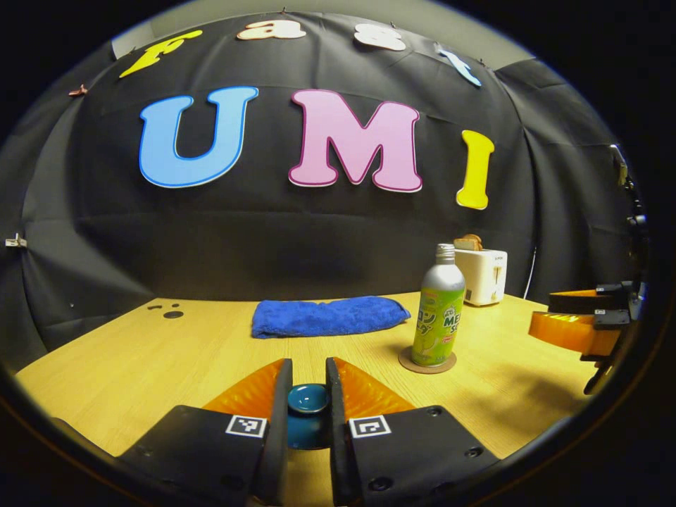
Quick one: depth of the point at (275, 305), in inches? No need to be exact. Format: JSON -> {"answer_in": 19}
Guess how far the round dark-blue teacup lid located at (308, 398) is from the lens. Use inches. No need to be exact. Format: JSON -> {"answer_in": 3}
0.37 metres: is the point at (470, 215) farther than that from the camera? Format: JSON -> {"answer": true}
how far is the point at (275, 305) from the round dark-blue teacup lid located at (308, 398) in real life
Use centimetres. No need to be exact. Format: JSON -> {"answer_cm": 43}
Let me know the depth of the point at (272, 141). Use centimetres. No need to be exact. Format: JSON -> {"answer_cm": 46}
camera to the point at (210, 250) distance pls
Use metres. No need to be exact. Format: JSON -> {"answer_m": 0.49}
